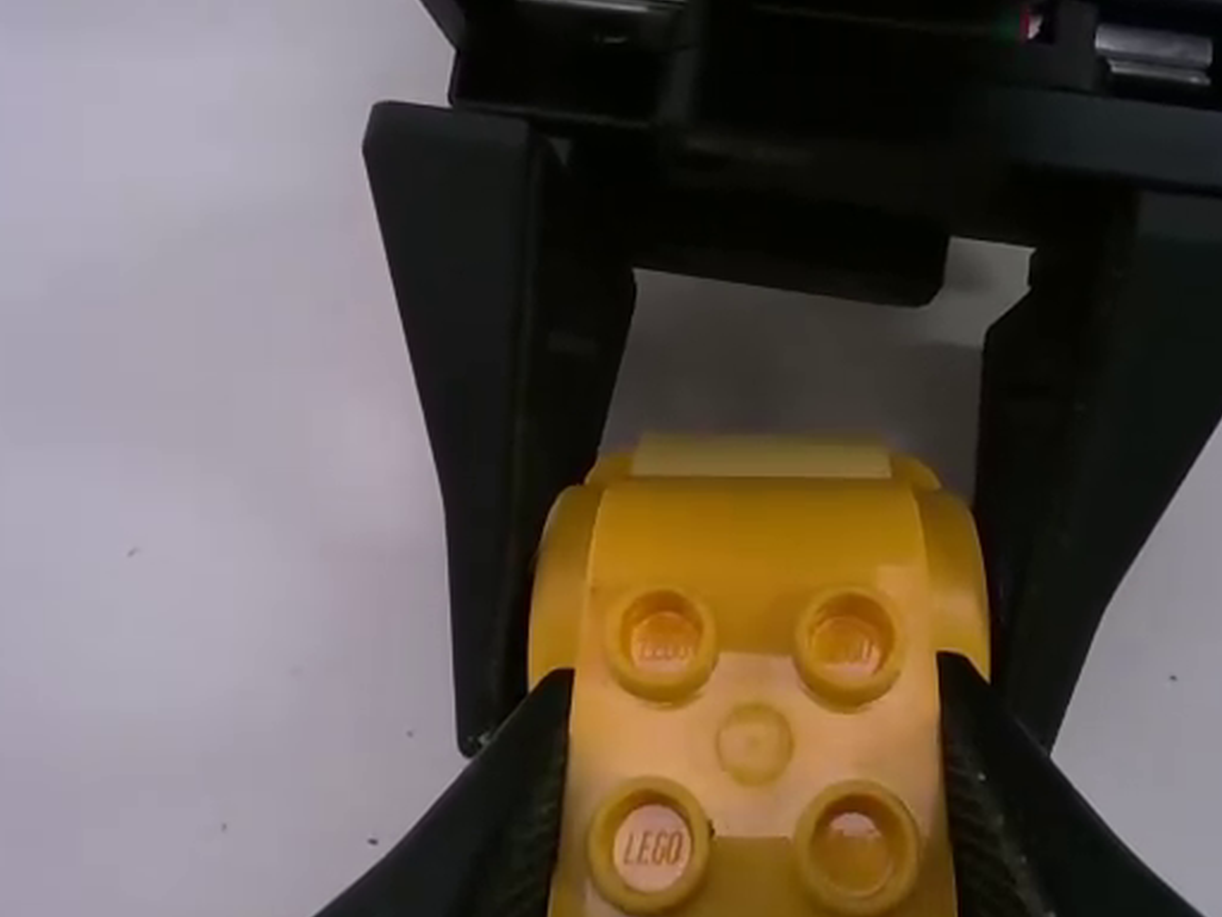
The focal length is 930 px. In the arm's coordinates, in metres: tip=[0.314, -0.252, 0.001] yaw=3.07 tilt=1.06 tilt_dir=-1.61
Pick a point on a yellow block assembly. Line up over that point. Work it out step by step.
Yellow block assembly: pixel (753, 744)
Where the gripper would land: (754, 718)
Offset right in the image ≈ 0.001 m
Offset up in the image ≈ -0.007 m
Image right, in the arm's axes = (cos(yaw), sin(yaw)) = (cos(3.07), sin(3.07)) = (-0.997, 0.072)
Image up, in the arm's axes = (-sin(yaw), cos(yaw)) = (-0.072, -0.997)
Move = offset right × image right + offset up × image up = 0.001 × (-0.997, 0.072) + (-0.007) × (-0.072, -0.997) = (0.000, 0.007) m
Goal = tip + move = (0.314, -0.252) + (0.000, 0.007) = (0.314, -0.245) m
Distance to move = √(0.000² + 0.007²) = 0.007 m
Lined up to begin with (within 0.02 m)? 0.007 < 0.02, so yes
